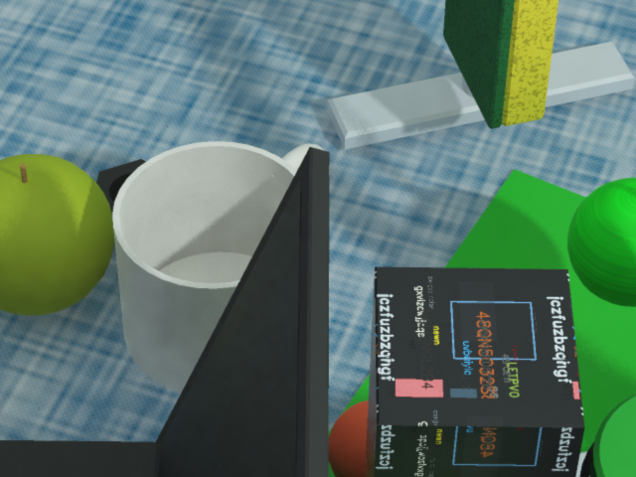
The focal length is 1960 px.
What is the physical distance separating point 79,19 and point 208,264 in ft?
0.658

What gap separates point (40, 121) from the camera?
1.020 meters

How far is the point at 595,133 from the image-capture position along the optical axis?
1018 mm

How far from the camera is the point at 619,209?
836 mm

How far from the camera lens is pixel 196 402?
0.803 meters

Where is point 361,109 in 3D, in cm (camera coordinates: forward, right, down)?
(100.8, 2.2, -6.6)

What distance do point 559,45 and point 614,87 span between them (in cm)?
4.9

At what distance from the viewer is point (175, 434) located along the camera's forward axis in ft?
2.712

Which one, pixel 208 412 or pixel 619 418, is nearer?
pixel 619 418

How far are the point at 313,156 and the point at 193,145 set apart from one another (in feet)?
0.602

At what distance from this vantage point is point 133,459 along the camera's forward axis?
855 millimetres

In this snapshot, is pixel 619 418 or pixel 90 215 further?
pixel 90 215

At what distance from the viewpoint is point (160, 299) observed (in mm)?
855

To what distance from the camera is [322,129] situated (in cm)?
101.8

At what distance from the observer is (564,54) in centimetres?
103.9

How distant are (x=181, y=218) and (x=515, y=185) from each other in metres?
0.176

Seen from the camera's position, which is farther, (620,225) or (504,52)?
(504,52)

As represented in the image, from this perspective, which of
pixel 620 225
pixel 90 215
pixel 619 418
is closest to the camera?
pixel 619 418

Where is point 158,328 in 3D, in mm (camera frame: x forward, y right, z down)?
(871, -71, 40)

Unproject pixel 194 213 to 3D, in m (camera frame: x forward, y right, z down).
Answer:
(0.930, -0.059, -0.012)

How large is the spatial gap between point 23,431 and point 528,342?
29.4 centimetres

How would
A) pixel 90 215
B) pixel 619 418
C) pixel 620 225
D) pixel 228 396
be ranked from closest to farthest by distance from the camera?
pixel 619 418, pixel 228 396, pixel 620 225, pixel 90 215

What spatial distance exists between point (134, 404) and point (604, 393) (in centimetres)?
21.6
